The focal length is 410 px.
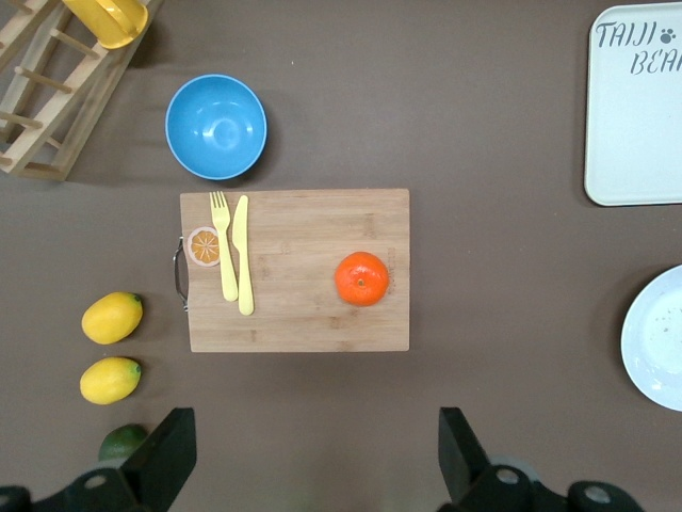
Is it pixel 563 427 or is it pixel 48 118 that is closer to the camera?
pixel 48 118

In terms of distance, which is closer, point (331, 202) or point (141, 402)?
point (331, 202)

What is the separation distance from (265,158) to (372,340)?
1.006 ft

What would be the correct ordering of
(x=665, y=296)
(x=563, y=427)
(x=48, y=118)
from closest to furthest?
1. (x=48, y=118)
2. (x=665, y=296)
3. (x=563, y=427)

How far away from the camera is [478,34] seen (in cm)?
56.3

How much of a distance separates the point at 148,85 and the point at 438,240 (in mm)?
468

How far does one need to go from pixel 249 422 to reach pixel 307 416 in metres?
0.091

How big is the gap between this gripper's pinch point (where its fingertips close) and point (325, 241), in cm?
43.9

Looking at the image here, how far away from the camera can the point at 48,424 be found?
65.1 centimetres

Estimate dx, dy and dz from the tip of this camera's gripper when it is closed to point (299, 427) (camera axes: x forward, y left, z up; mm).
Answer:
(478, 59, -197)

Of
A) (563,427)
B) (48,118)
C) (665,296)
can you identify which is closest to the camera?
(48,118)

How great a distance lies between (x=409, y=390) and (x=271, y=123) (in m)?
0.446

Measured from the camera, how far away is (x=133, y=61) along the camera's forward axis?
576 mm

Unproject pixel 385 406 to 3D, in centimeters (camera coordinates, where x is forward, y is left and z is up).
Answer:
(63.5, -6.3, -22.5)

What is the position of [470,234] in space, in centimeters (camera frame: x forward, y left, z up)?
(59.9, -18.3, 3.8)

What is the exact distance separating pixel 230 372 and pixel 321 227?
0.264m

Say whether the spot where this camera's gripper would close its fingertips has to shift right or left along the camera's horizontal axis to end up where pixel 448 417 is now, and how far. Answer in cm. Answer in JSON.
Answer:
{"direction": "right", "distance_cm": 4.6}

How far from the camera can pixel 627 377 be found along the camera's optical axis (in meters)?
0.621

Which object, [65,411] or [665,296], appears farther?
[65,411]

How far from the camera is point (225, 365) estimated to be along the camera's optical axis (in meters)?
0.631

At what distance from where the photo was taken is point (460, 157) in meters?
0.585

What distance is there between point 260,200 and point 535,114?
1.329 feet

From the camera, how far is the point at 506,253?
1.972 ft

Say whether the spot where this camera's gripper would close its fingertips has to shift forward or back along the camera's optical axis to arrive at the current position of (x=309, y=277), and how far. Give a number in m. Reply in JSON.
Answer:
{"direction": "forward", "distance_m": 0.438}

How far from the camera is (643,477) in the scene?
2.102ft

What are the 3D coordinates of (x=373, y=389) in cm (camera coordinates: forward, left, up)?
(63.2, -4.4, -19.8)

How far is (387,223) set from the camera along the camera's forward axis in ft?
1.928
